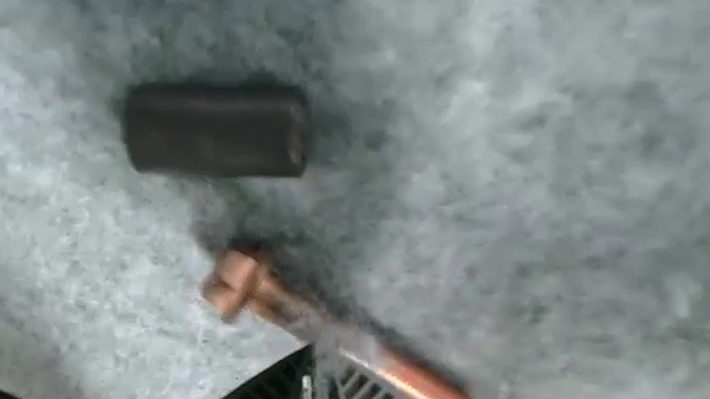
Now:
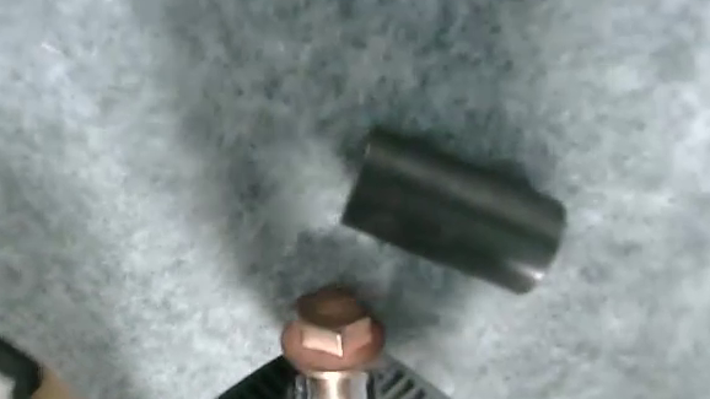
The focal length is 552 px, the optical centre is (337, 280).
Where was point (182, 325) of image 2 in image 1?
[101, 318]
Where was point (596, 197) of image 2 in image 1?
[341, 71]
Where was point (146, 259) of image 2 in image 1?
[49, 270]
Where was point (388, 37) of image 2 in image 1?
[125, 14]
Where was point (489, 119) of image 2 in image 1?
[229, 45]
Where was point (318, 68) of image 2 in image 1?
[90, 60]
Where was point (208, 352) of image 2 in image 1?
[130, 335]
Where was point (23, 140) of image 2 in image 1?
out of view
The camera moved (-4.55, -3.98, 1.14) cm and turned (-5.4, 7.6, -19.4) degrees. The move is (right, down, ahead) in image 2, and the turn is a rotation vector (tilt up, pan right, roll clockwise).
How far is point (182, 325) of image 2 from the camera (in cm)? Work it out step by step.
Same point in image 1: (101, 318)
Lens distortion: small
Without the rotation = (101, 318) rotated by (5.4, -7.6, 19.4) degrees = (18, 168)
Parallax in x = 18 − 182 = -164 px
Pixels from centre = 18 − 337 = -319 px
Depth = (focal length × move right − pixels from centre × move ahead) ÷ parallax = (552 × (-4.55) − (-319) × 1.14) ÷ (-164) = (-2511.6 − (-363.66)) ÷ (-164) = -2147.94 ÷ (-164) = 13.1 cm
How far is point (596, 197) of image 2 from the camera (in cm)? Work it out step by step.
Same point in image 1: (341, 71)
Lens distortion: small
Without the rotation = (341, 71) rotated by (5.4, -7.6, 19.4) degrees = (349, 12)
Parallax in x = 349 − 596 = -247 px
Pixels from centre = 349 − 337 = 12 px
Depth = (focal length × move right − pixels from centre × move ahead) ÷ parallax = (552 × (-4.55) − 12 × 1.14) ÷ (-247) = (-2511.6 − 13.68) ÷ (-247) = -2525.28 ÷ (-247) = 10.2 cm
